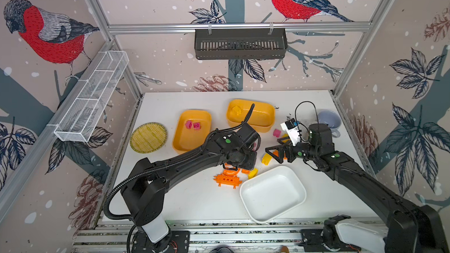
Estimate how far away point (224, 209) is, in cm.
82.7
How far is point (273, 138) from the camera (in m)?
1.044
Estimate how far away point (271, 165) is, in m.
0.943
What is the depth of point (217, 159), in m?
0.558
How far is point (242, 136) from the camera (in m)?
0.638
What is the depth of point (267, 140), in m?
1.051
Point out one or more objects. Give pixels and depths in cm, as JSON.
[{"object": "yellow lego hollow brick", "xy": [236, 109], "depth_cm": 113.3}]
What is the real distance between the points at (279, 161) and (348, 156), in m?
0.215
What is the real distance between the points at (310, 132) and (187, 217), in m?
0.580
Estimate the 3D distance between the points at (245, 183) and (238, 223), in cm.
15.4
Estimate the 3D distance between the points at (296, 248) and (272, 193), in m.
0.198
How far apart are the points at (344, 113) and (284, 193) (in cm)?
65.8
